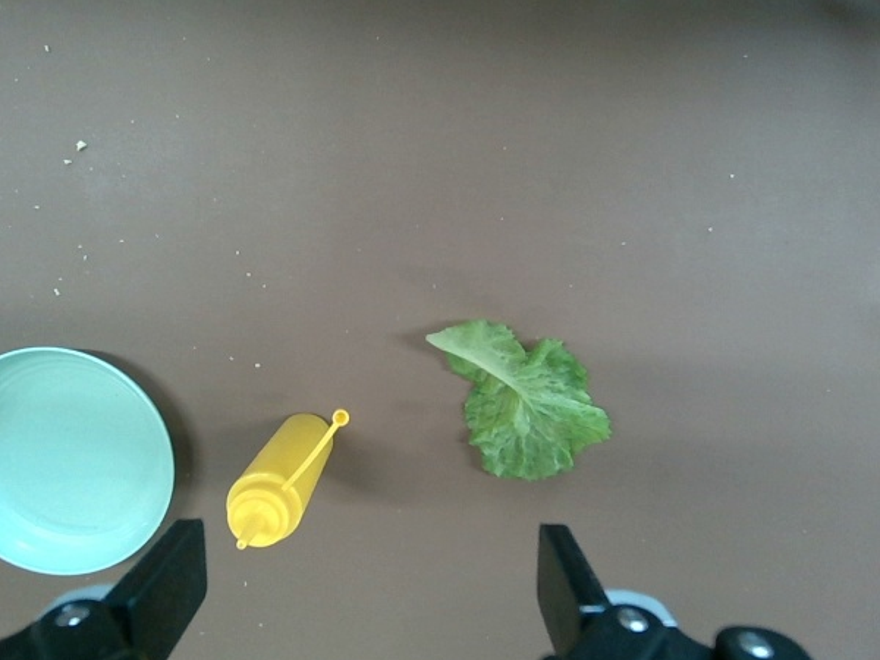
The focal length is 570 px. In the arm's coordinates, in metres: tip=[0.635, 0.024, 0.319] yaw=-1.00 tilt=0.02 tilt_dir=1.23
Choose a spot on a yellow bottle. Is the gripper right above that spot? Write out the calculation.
Yellow bottle: at (269, 499)
Going straight down, the gripper lands at: (401, 361)
Offset right in the image ≈ -0.078 m
Offset up in the image ≈ -0.060 m
Image right, in the arm's axes = (cos(yaw), sin(yaw)) = (cos(-1.00), sin(-1.00)) = (0.540, -0.841)
Image up, in the arm's axes = (-sin(yaw), cos(yaw)) = (0.841, 0.540)
Move = offset right × image right + offset up × image up = -0.078 × (0.540, -0.841) + (-0.060) × (0.841, 0.540) = (-0.093, 0.033) m
Target = tip + move = (0.635, 0.024) + (-0.093, 0.033) = (0.542, 0.057) m
Distance to move = √((-0.093)² + 0.033²) = 0.099 m
Lined up (within 0.02 m)? 0.099 ≥ 0.02, so no
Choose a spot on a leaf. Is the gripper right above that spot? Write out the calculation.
Leaf: at (533, 415)
Going straight down, the gripper lands at: (401, 361)
Offset right in the image ≈ 0.108 m
Offset up in the image ≈ -0.044 m
Image right, in the arm's axes = (cos(yaw), sin(yaw)) = (cos(-1.00), sin(-1.00)) = (0.540, -0.841)
Image up, in the arm's axes = (-sin(yaw), cos(yaw)) = (0.841, 0.540)
Move = offset right × image right + offset up × image up = 0.108 × (0.540, -0.841) + (-0.044) × (0.841, 0.540) = (0.021, -0.115) m
Target = tip + move = (0.635, 0.024) + (0.021, -0.115) = (0.656, -0.091) m
Distance to move = √(0.021² + (-0.115)²) = 0.117 m
Lined up (within 0.02 m)? 0.117 ≥ 0.02, so no
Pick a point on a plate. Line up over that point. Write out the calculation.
Plate: at (56, 451)
Going straight down, the gripper lands at: (401, 361)
Offset right in the image ≈ -0.301 m
Offset up in the image ≈ -0.074 m
Image right, in the arm's axes = (cos(yaw), sin(yaw)) = (cos(-1.00), sin(-1.00)) = (0.540, -0.841)
Image up, in the arm's axes = (-sin(yaw), cos(yaw)) = (0.841, 0.540)
Move = offset right × image right + offset up × image up = -0.301 × (0.540, -0.841) + (-0.074) × (0.841, 0.540) = (-0.225, 0.213) m
Target = tip + move = (0.635, 0.024) + (-0.225, 0.213) = (0.410, 0.237) m
Distance to move = √((-0.225)² + 0.213²) = 0.310 m
Lined up before the move (within 0.02 m)? 0.310 ≥ 0.02, so no
